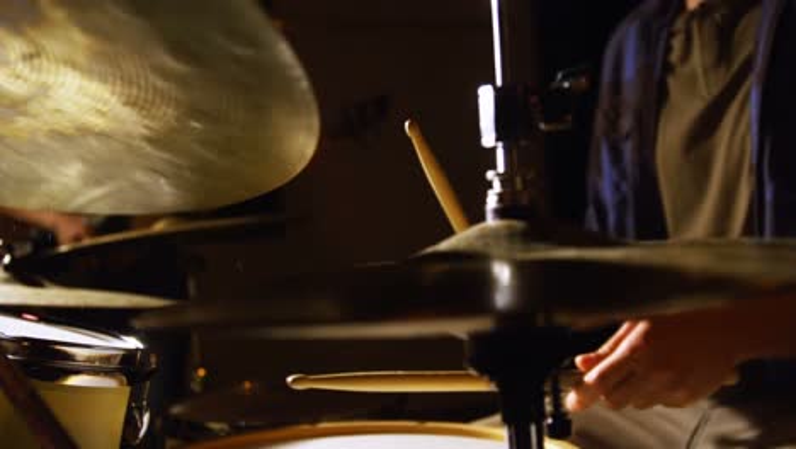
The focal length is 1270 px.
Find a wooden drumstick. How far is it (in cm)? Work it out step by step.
Position in the image: (393, 381)
Edges: (288, 381), (494, 386)
Span in the image = sqrt((494 - 288)^2 + (386 - 381)^2) = 206 px
True span ≈ 20.1 cm
Depth = focal length * true span / span in the image = 1270 * 20.1 / 206 = 123.9 cm
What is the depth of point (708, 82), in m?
1.85
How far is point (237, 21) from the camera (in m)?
1.09
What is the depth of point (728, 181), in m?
1.80
